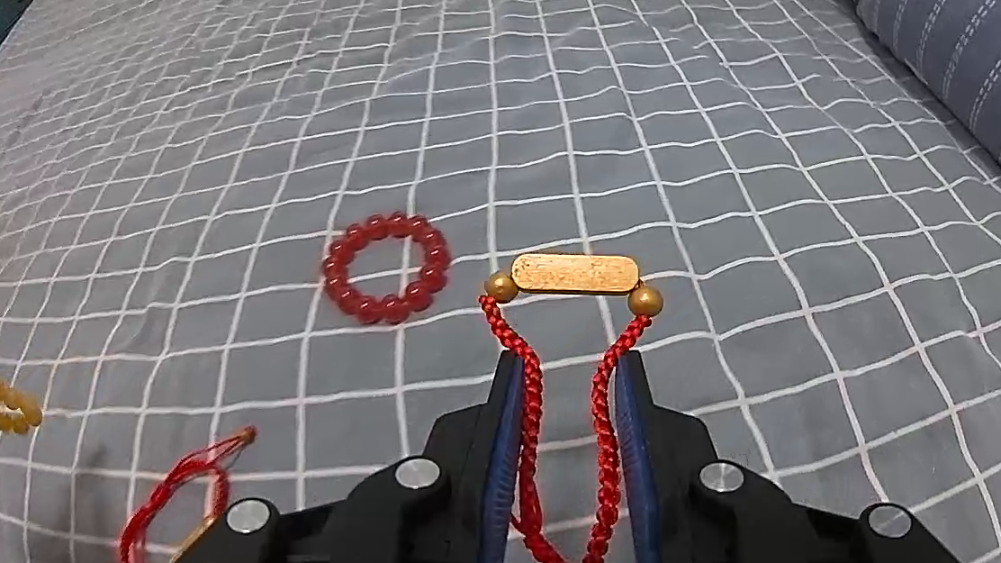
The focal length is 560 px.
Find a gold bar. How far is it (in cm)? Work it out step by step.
Position in the image: (538, 270)
Endpoints: (511, 272), (639, 275)
Size in the image = √((639 − 511)² + (275 − 272)²) = 128 px
Real size ≈ 2.9 cm
Distance = focal length × real size ÷ size in the image = 560 × 2.9 ÷ 128 = 12.7 cm
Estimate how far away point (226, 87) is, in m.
0.444
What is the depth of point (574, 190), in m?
0.327
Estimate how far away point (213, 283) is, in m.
0.277
